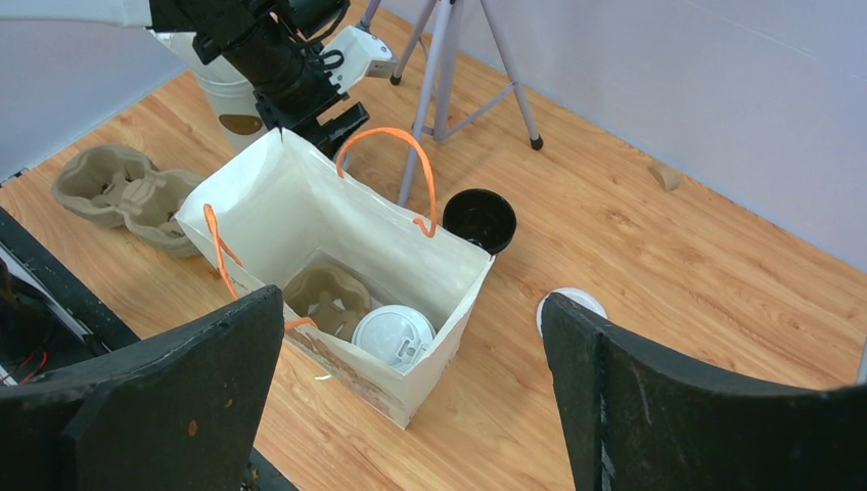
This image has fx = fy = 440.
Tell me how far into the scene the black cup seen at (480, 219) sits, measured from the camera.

About 57.6 centimeters.

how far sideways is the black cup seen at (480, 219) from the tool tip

Right 7.1 centimeters.

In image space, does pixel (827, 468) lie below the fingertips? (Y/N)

Y.

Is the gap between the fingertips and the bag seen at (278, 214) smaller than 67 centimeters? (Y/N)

Y.

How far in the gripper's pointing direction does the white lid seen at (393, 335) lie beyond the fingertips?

About 13.4 centimeters.

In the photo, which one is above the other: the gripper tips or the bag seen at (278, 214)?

The bag seen at (278, 214).

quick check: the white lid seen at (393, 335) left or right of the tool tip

Left.

